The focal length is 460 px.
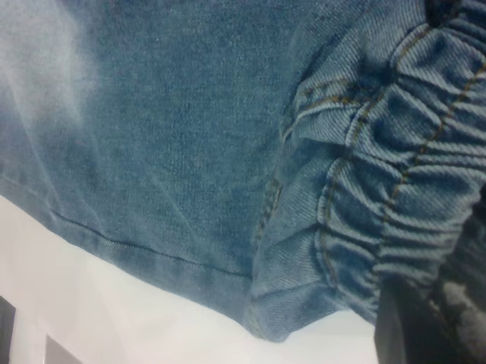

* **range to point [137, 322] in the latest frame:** 32 centimeters
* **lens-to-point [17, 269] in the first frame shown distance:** 40 centimeters
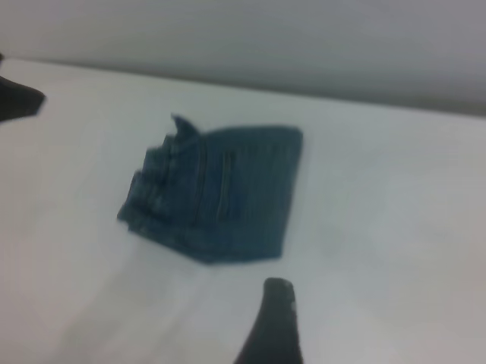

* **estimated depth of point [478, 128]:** 68 centimeters
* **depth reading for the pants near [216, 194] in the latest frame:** 74 centimeters
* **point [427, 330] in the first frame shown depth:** 9 centimeters
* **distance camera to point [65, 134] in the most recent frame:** 90 centimeters
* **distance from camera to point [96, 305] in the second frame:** 72 centimeters
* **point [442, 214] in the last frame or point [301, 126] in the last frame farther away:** point [301, 126] in the last frame
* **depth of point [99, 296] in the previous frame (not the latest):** 34 centimeters
